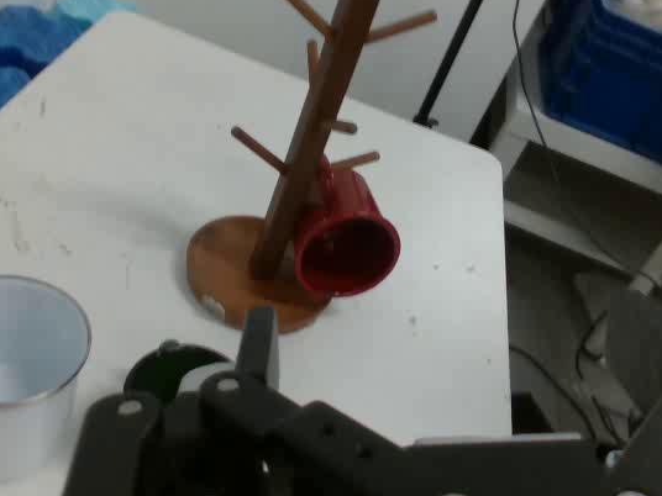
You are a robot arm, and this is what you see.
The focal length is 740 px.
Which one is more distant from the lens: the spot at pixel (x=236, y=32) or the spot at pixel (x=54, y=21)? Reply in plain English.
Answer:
The spot at pixel (x=236, y=32) is further away.
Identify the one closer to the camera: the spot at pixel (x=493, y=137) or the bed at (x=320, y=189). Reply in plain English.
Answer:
I don't see any bed in this image.
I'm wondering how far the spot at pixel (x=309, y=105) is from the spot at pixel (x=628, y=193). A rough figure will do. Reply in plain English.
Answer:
Around 205 centimeters, point to point.
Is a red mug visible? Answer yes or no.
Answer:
Yes
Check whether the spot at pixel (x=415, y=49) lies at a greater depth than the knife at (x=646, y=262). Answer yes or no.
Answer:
I don't see any knife in this image.
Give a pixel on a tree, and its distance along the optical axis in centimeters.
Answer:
(x=319, y=132), 59 centimeters
